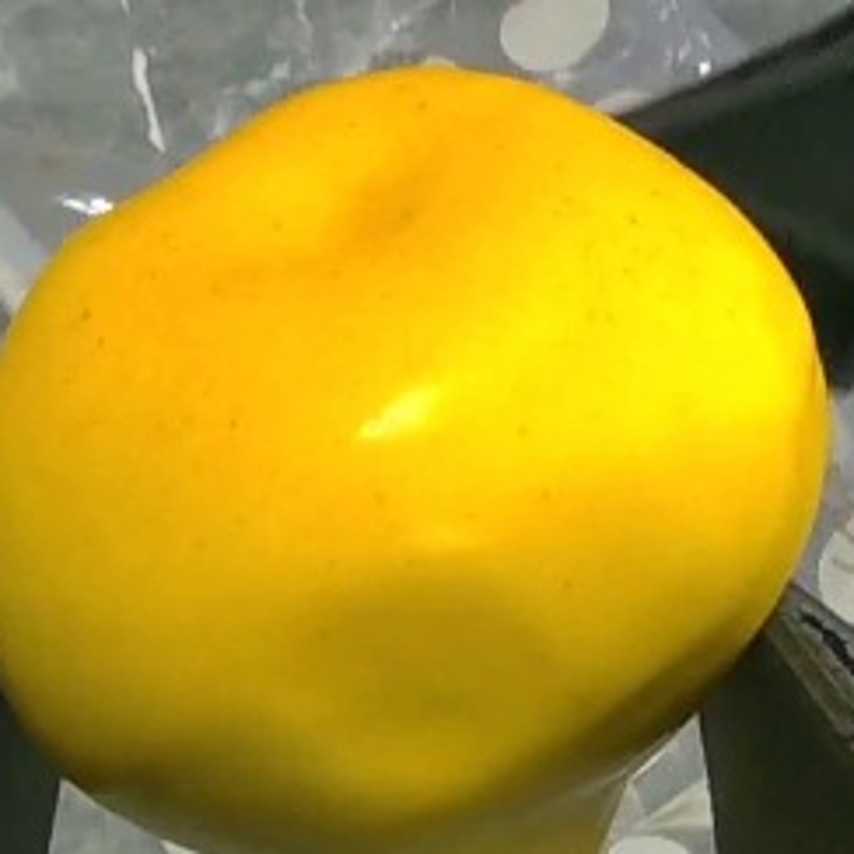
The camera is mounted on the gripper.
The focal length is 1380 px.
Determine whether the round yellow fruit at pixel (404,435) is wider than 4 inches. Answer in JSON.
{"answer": false}
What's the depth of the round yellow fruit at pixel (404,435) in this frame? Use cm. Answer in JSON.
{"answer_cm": 9.4}
